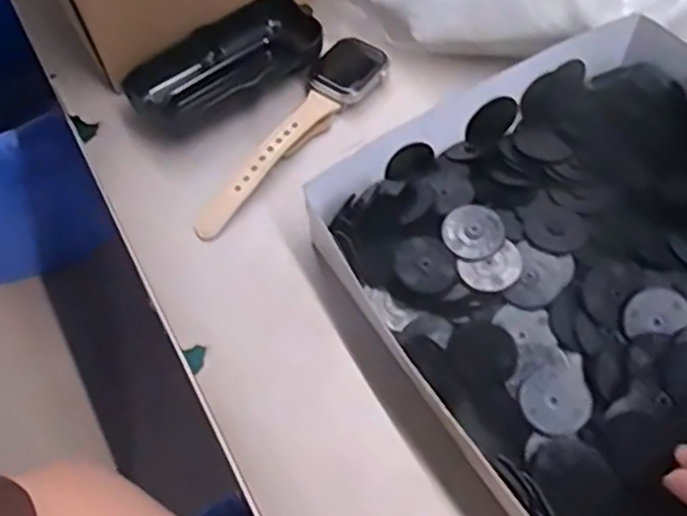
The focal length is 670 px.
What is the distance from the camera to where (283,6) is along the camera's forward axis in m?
0.39

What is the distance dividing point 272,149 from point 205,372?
0.398 ft

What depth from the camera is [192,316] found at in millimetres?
313

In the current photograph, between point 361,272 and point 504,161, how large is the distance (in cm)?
8.9

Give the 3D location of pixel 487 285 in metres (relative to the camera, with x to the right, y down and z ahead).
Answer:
(0.061, 0.012, 0.286)

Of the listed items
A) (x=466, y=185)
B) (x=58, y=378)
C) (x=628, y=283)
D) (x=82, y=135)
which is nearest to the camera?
(x=628, y=283)

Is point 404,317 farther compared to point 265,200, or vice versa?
point 265,200

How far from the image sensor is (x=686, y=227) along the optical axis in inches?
11.75

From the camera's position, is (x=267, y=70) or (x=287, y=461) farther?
(x=267, y=70)

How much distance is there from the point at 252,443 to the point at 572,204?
0.582 ft

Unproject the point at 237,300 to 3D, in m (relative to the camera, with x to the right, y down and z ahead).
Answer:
(-0.050, 0.020, 0.320)

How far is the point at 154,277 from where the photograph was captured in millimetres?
322

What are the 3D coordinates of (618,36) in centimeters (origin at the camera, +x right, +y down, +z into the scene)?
(14.3, -11.5, 35.1)

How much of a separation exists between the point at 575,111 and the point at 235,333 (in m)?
0.20

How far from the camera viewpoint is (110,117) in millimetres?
379

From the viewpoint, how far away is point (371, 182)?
1.064ft

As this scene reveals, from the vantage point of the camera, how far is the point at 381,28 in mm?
382

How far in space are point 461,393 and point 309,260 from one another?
0.10 metres

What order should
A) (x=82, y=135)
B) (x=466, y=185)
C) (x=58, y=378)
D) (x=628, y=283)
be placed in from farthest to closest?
(x=58, y=378)
(x=82, y=135)
(x=466, y=185)
(x=628, y=283)

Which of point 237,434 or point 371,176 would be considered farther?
point 371,176

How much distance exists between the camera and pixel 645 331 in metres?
0.28

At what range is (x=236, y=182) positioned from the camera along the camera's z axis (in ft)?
1.12

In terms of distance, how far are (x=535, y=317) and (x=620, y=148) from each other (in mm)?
105
